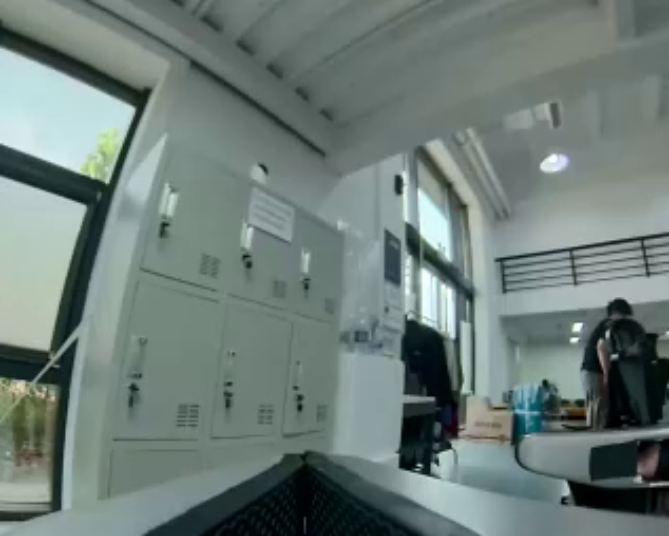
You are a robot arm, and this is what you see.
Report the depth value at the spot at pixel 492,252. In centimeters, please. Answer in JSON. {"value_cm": 654.9}
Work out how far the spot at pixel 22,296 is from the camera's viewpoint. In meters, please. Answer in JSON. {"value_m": 1.002}
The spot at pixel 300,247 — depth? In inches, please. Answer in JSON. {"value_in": 49.7}
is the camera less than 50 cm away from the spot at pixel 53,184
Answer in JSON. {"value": false}
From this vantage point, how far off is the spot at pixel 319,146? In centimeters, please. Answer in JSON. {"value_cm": 216.2}
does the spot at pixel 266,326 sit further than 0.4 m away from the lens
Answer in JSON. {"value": true}
